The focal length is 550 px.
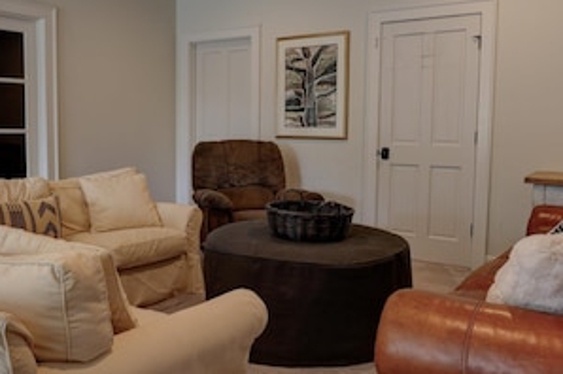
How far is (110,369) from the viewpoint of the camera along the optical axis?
4.38 ft

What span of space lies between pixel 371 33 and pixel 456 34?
69 centimetres

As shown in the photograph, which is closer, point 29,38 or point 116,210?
point 116,210

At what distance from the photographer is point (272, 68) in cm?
515

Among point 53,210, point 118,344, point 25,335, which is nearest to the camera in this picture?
point 25,335

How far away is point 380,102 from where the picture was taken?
4.67 metres

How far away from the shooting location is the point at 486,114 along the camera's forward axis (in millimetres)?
4240

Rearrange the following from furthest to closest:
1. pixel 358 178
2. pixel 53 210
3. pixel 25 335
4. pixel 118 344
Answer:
pixel 358 178, pixel 53 210, pixel 118 344, pixel 25 335

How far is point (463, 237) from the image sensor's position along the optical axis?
444 cm

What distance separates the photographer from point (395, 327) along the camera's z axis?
1.48 metres

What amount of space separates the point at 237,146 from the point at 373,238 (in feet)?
7.76

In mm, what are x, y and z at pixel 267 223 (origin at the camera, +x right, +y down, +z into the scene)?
(-87, 202, 3027)

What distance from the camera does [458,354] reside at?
4.61ft

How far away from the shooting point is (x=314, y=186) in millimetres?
5078

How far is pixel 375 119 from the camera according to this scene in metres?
4.69

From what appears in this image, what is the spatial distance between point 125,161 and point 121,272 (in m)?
2.35

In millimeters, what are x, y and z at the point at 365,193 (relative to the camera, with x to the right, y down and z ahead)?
(718, 54, 4818)

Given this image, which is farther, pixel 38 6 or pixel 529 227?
pixel 38 6

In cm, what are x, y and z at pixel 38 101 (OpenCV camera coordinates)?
(-206, -73, 446)

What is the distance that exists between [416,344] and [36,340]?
0.94 m

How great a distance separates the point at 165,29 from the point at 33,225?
3240mm

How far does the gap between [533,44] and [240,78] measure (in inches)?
104
